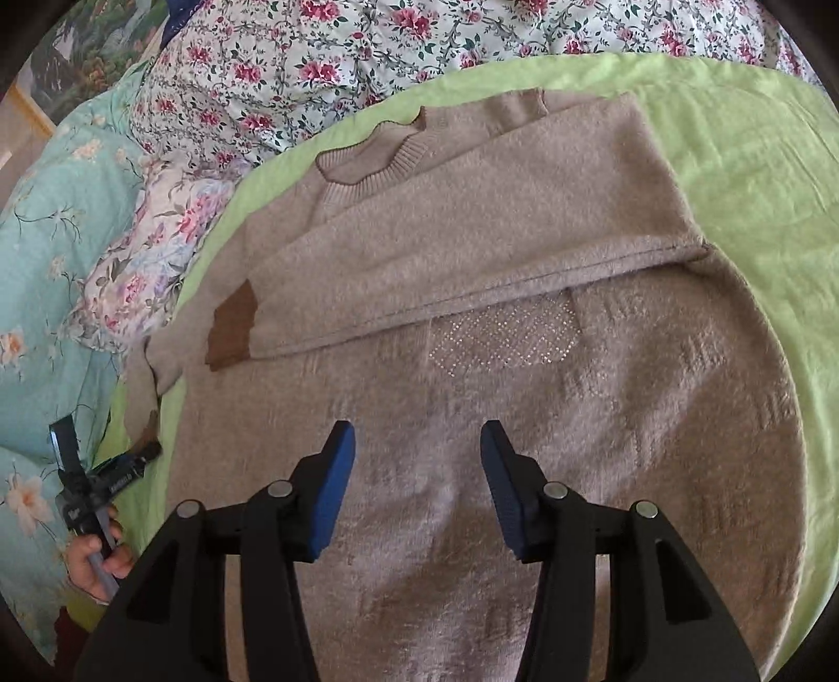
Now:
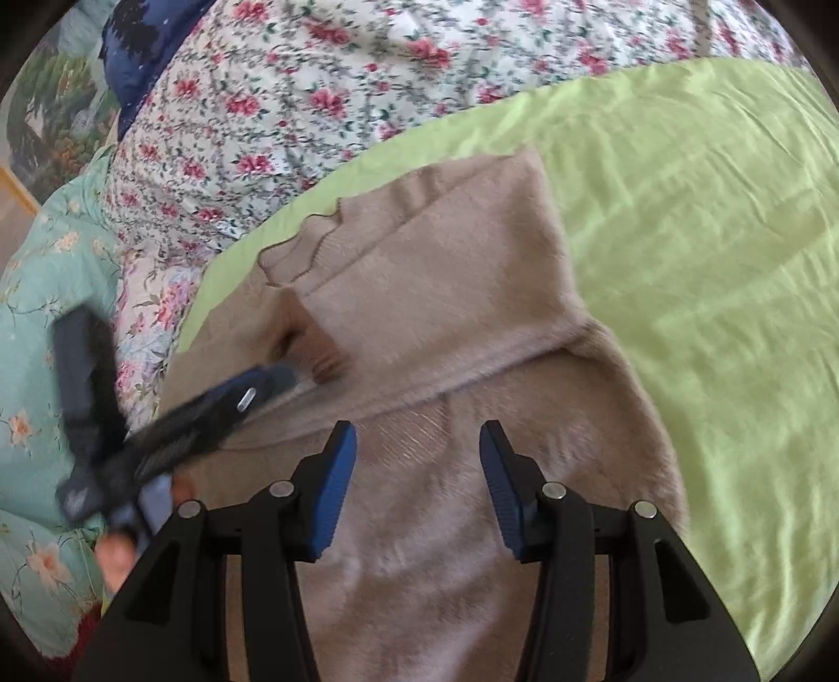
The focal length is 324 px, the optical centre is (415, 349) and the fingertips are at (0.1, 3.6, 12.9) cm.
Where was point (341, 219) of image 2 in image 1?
[424, 126]
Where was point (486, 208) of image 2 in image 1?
[595, 133]
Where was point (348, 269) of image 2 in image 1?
[438, 169]
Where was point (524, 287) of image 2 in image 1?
[641, 206]
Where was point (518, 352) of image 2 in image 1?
[644, 259]
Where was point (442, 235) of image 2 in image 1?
[551, 150]
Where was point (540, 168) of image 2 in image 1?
[643, 113]
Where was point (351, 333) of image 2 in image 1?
[447, 227]
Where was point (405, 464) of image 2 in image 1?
[529, 362]
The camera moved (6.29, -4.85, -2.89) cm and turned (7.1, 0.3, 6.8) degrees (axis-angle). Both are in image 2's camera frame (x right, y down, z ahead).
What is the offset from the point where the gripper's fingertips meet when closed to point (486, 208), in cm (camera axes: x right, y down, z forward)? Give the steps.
In image 1: (595, 133)
Lens distortion: too large to triangulate
Estimated depth ≈ 23.4 cm
Right of the camera ≈ 5.6 cm
Down from the camera ≈ -11.2 cm
From the fingertips = (right, down, depth) − fingertips = (5.6, -11.2, 23.4) − (0.1, 3.6, 12.9) = (5.5, -14.8, 10.5) cm
Between the fingers? no
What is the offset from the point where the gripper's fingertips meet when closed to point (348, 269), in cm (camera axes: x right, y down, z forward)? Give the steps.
In image 1: (438, 169)
Lens distortion: significant, but it mostly cancels in the depth
With the camera's turn undone = (438, 169) rotated by (-7.1, -0.3, -6.8) degrees = (417, 217)
Disparity in x = 417 − 348 = 69 px
Pixels from centre = 417 − 415 = 2 px
Depth = (focal length × move right − pixels from centre × move ahead) ÷ disparity = (324 × 6.29 − 2 × (-2.89)) ÷ 69 = (2037.96 − (-5.78)) ÷ 69 = 2043.74 ÷ 69 = 29.6 cm
Right of the camera ≈ -6.4 cm
Down from the camera ≈ -7.6 cm
From the fingertips = (right, down, depth) − fingertips = (-6.4, -7.6, 29.6) − (0.1, 3.6, 12.9) = (-6.5, -11.2, 16.7) cm
Between the fingers? no
